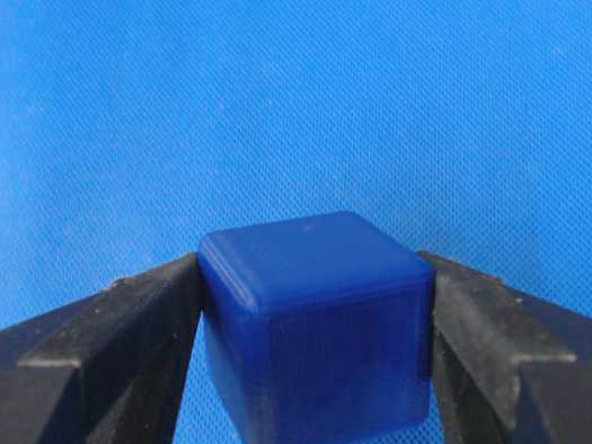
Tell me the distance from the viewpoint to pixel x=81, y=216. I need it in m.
0.203 m.
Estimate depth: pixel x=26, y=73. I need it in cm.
22.1 cm.
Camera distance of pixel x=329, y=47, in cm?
21.0 cm.
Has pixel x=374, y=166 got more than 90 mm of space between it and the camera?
Yes.
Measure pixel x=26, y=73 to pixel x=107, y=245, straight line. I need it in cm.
6.2 cm.
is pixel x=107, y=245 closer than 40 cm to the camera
Yes.
